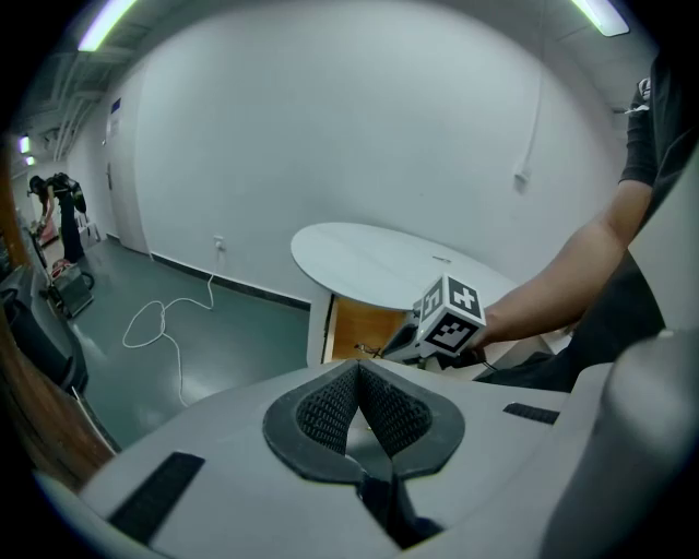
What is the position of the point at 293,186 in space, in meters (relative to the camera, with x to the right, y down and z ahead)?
(-0.317, -0.498, 0.789)

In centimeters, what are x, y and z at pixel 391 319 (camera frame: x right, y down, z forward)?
(12.8, 13.3, 52.3)

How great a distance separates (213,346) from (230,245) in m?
0.69

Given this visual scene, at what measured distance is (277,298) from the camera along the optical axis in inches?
47.43

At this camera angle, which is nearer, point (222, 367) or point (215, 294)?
point (222, 367)

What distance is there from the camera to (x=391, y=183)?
0.74 m

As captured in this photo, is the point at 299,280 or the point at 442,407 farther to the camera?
the point at 299,280

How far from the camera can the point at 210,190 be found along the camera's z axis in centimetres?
81.6

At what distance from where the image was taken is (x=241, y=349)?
86.4 cm

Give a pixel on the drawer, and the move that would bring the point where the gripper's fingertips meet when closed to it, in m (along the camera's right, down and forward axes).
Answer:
(366, 326), offset (0.040, 0.113, 0.444)

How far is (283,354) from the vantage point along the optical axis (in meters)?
0.94

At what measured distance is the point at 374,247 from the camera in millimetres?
571

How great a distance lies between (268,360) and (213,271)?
907mm

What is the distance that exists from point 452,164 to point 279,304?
1.45 m

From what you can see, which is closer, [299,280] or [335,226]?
[335,226]

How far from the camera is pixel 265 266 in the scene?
1.07 m

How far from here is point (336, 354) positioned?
1.515 ft

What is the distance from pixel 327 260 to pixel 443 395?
38.9 cm
